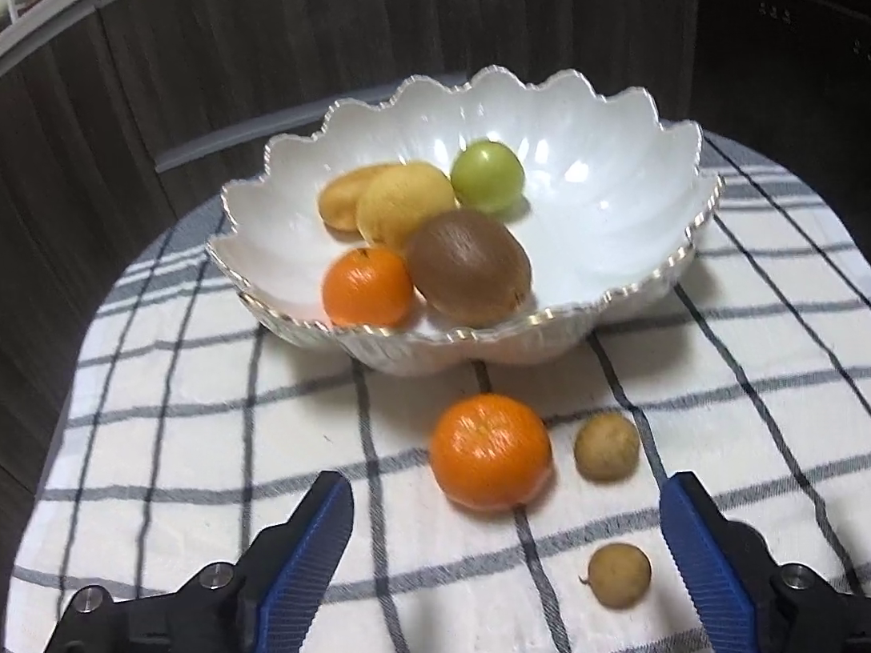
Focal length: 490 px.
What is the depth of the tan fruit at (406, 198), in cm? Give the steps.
Actual size ≈ 5.7 cm
Edges: (362, 236), (440, 170)
Size in the image = sqrt((440 - 362)^2 + (236 - 170)^2) = 102 px
Distance = focal length * actual size / size in the image = 490 * 5.7 / 102 = 27.4 cm
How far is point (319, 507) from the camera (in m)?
0.094
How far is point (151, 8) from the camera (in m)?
0.475
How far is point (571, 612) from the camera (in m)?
0.157
